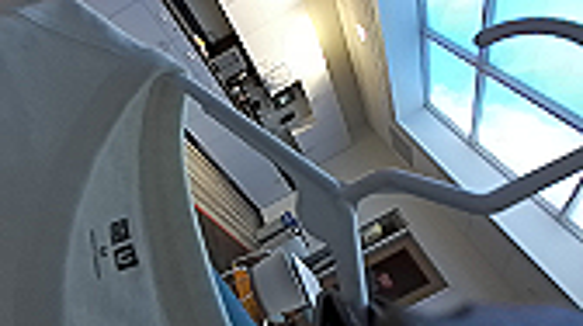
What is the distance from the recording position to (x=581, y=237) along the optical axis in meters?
3.403

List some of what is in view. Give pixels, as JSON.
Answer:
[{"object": "garment", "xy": [78, 189]}]
